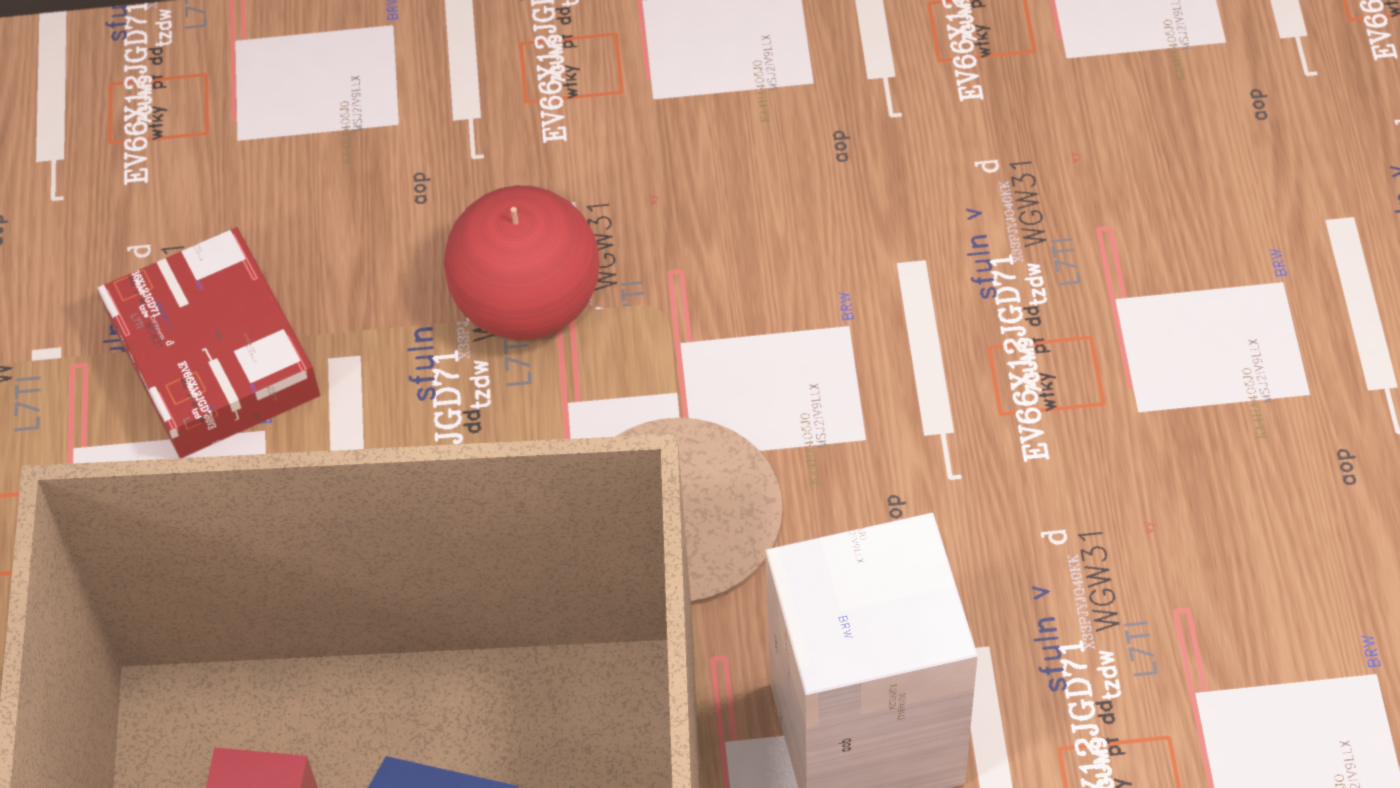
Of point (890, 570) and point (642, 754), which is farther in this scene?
point (642, 754)

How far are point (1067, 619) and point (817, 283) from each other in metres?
0.210

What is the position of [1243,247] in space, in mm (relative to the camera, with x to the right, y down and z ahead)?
(258, -70, 1431)

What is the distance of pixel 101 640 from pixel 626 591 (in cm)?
22.7

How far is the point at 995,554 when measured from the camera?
4.429 feet

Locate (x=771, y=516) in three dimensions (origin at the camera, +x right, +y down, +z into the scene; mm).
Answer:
(32, 55, 1359)

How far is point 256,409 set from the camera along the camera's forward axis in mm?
1387

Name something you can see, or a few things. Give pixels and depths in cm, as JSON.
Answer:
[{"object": "box", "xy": [209, 342], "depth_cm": 139.0}]

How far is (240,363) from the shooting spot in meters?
1.383

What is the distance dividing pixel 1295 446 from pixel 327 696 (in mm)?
452

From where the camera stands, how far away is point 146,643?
1.314m

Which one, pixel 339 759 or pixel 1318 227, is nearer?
pixel 339 759

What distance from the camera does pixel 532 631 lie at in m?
1.318

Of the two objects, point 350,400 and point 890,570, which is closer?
point 890,570

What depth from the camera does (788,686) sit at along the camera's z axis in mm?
1240

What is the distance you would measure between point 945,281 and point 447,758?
33.3cm

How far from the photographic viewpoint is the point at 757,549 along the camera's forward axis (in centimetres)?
135.0

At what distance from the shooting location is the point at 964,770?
1.279 m
